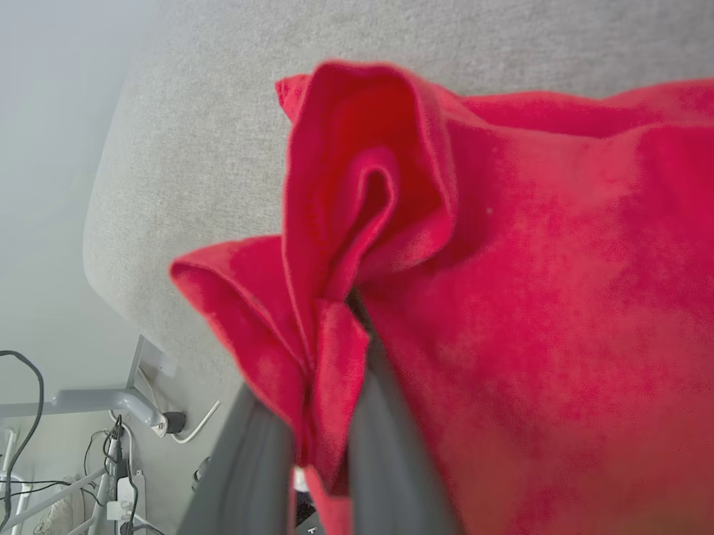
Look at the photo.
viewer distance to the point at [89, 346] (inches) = 31.6
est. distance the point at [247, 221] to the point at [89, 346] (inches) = 33.7
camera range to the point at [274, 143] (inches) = 8.0
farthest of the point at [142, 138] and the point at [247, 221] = point at [142, 138]
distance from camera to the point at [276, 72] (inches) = 8.3
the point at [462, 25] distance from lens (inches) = 5.5
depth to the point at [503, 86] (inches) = 5.1
